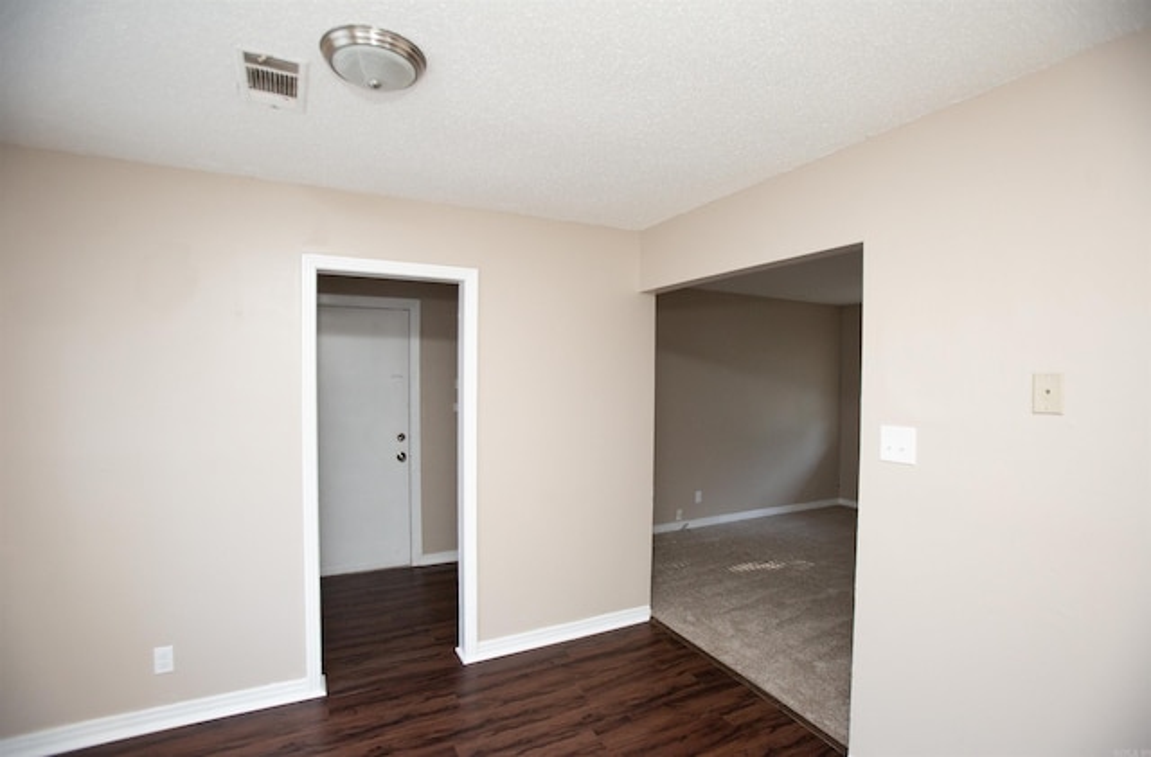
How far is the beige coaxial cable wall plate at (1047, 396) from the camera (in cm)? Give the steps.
Endpoints: (1047, 372), (1047, 415)
Physical span ~ 12.2 cm
Span in the image = 415 - 372 = 43 px
Focal length ~ 530 px
Depth = focal length * physical span / span in the image = 530 * 12.2 / 43 = 150.4 cm
